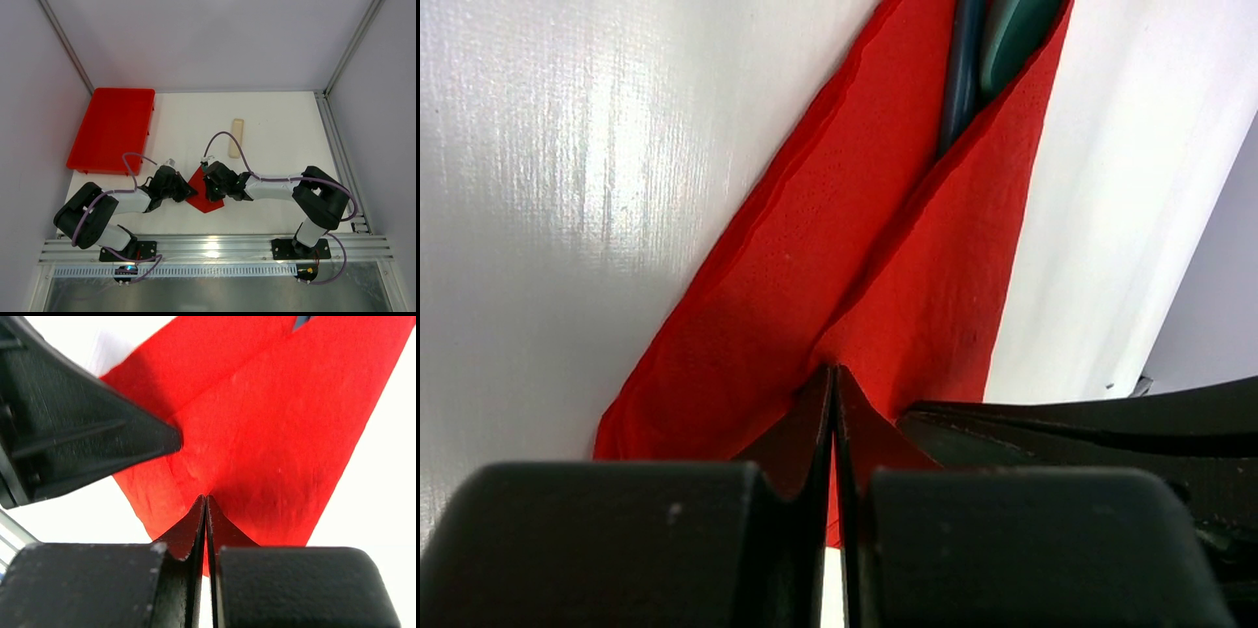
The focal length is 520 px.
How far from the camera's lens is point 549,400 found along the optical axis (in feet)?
0.31

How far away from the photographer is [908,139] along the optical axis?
0.444 ft

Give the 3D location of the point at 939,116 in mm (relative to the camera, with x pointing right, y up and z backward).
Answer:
(27, 56, -142)

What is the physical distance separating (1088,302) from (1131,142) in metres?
0.10

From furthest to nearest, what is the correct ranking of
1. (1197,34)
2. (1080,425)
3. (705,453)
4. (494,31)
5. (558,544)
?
(1197,34), (1080,425), (705,453), (494,31), (558,544)

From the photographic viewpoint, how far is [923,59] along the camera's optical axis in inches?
5.04

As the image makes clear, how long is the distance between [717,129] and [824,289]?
0.05 metres

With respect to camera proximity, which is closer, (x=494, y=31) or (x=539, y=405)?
(x=494, y=31)

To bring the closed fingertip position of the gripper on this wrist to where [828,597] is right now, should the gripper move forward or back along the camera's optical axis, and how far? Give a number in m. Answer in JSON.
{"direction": "forward", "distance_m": 0.067}

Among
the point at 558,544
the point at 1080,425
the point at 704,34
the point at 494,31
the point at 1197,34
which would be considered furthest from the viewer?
the point at 1197,34

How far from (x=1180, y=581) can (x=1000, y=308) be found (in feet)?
0.59

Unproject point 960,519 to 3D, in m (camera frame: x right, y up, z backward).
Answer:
(0.008, -0.013, -0.033)

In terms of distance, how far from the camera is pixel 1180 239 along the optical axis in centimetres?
46.8

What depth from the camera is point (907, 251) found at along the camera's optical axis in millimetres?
148

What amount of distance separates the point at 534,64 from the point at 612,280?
0.04 meters

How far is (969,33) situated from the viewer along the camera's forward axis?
0.435ft

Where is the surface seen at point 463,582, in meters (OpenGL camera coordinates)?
(-0.022, -0.016, -0.030)

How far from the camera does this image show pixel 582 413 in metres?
0.10

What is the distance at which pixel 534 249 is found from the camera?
0.08 metres

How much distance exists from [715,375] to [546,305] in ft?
0.13

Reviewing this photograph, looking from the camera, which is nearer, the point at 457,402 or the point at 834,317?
the point at 457,402

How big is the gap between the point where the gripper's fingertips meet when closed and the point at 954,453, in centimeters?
5.5

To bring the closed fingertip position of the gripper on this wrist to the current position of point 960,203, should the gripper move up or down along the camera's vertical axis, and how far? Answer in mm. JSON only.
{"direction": "up", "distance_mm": 53}

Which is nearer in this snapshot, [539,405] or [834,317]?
[539,405]

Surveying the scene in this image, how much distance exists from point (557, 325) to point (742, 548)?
7.3 centimetres

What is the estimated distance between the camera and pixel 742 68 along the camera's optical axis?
0.10 meters

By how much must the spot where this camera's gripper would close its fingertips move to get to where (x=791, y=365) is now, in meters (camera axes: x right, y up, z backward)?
(-0.009, 0.006, 0.016)
